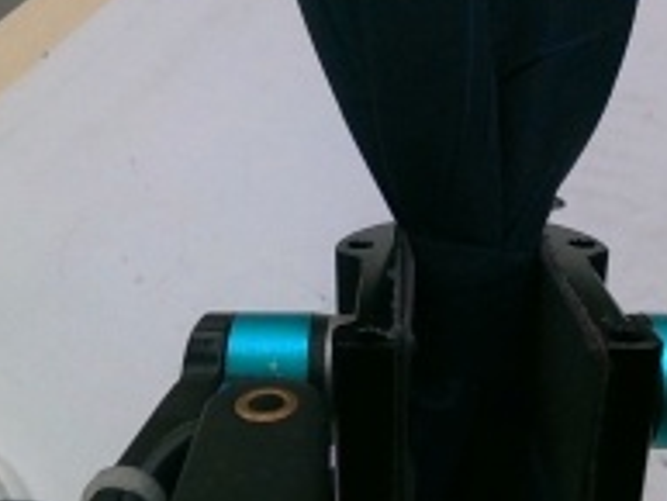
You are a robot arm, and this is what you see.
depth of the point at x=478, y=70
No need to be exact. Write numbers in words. eight centimetres
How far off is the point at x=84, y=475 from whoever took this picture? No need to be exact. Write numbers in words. twenty-four centimetres
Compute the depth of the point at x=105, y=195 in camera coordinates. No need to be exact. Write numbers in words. thirty-one centimetres
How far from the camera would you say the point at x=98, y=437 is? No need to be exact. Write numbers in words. twenty-five centimetres
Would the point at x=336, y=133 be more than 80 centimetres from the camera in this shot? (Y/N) N
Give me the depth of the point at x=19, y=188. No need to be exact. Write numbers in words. thirty-two centimetres
